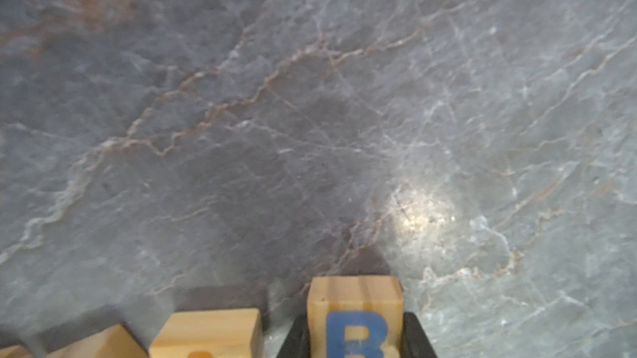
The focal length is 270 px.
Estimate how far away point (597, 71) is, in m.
0.08
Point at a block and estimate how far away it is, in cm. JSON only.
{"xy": [354, 305], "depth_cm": 7.9}
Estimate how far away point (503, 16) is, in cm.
7.4
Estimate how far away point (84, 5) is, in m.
0.07
